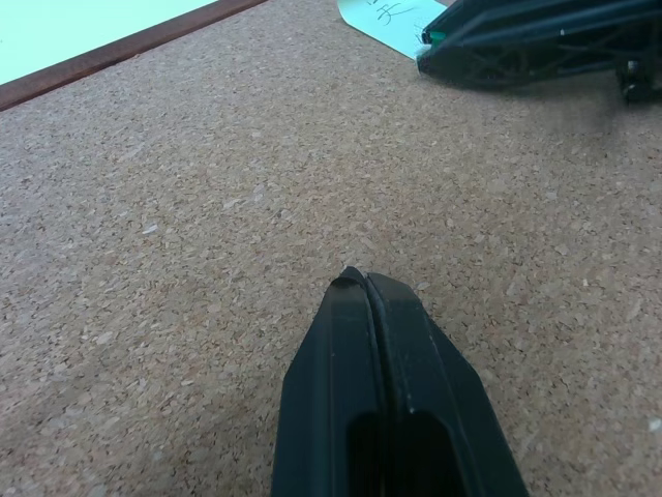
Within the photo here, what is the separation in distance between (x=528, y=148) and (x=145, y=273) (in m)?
0.129

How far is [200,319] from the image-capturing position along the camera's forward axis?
0.336 feet

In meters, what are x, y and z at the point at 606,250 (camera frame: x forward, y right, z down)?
(0.111, 0.077, -0.001)

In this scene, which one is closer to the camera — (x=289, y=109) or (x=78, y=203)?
(x=78, y=203)

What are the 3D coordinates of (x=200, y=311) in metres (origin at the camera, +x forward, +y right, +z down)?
(0.104, -0.033, 0.015)

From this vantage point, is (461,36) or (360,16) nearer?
(461,36)

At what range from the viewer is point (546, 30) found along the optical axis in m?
0.134

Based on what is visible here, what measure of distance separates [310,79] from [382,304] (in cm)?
12.7

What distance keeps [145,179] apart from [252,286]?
61 mm

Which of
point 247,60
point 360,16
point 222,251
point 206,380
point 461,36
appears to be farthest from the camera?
point 360,16

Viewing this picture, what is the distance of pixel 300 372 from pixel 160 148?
11.3cm

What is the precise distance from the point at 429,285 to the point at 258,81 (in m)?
0.121

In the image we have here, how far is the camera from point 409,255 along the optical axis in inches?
4.43

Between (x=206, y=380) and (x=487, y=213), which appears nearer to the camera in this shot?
(x=206, y=380)

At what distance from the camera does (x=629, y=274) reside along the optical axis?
106 millimetres

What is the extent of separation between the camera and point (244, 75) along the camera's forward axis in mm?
178

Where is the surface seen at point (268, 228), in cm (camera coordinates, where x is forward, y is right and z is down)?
(12.1, -1.8, -0.7)

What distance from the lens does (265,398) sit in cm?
8.9

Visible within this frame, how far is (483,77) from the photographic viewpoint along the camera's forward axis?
15.7 cm

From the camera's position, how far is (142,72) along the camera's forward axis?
184mm

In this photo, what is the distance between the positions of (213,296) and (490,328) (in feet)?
0.230

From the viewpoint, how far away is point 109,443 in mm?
85

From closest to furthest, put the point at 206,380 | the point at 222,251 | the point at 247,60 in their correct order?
the point at 206,380, the point at 222,251, the point at 247,60
